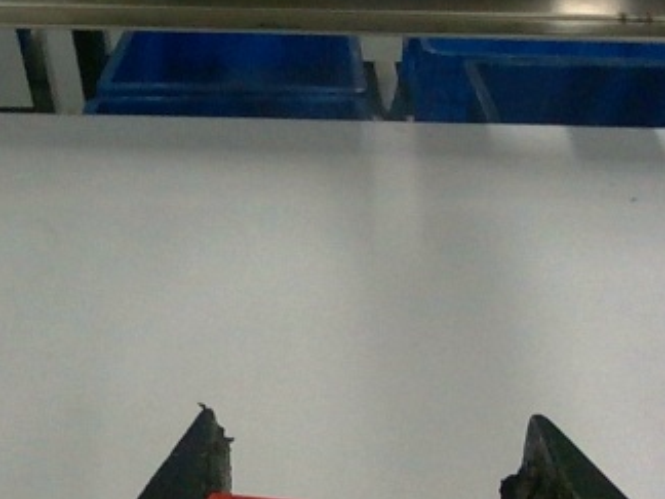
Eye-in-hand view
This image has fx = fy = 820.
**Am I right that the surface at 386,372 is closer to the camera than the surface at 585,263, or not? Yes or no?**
yes

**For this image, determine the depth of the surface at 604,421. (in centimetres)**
36.1 cm

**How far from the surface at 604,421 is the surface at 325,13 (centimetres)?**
24.1 cm

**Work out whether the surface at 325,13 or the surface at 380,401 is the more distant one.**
the surface at 325,13

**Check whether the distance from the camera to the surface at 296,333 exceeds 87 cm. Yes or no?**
no

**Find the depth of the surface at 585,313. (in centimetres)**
40.8 cm

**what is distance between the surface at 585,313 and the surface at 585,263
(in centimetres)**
3.6 cm

